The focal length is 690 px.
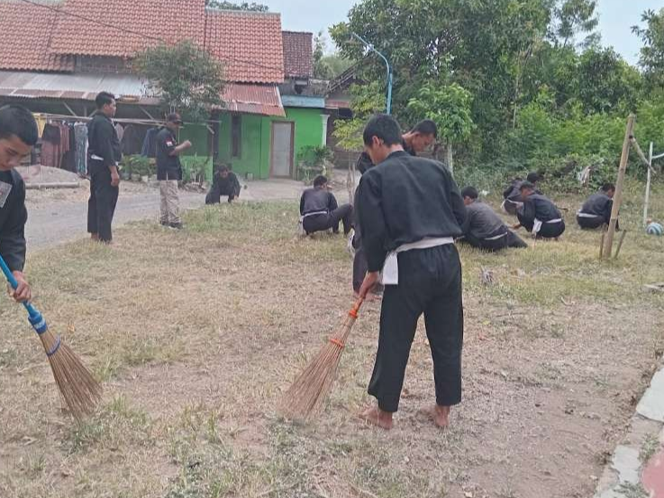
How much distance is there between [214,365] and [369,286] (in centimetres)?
140

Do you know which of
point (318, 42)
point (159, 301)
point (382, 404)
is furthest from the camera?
point (318, 42)

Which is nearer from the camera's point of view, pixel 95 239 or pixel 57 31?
pixel 95 239

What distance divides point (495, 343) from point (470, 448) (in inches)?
66.8

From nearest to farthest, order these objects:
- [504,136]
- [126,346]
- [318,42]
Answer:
[126,346] < [504,136] < [318,42]

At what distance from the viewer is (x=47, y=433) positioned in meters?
3.28

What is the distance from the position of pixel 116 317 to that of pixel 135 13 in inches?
726

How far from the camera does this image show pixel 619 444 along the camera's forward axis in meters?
3.58

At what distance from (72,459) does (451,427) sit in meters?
1.92

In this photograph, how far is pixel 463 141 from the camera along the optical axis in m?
16.3

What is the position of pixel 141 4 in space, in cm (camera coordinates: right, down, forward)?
(-610, -786, 2162)

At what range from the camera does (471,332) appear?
5312 millimetres

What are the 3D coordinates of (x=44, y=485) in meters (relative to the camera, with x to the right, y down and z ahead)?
(-1.19, 0.98, 2.80)

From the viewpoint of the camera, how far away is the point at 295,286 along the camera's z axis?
6.55 m

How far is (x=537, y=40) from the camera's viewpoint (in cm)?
1867

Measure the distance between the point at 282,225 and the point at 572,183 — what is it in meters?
9.50

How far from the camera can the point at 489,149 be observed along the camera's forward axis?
57.3ft

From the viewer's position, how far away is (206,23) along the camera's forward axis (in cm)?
2215

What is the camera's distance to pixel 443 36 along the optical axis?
1566 centimetres

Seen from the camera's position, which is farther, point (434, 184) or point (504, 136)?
point (504, 136)

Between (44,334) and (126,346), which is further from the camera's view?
(126,346)

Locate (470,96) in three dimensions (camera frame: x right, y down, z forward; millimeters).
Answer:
(2987, -3289, 14926)

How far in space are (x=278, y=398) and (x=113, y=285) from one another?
2.93 metres
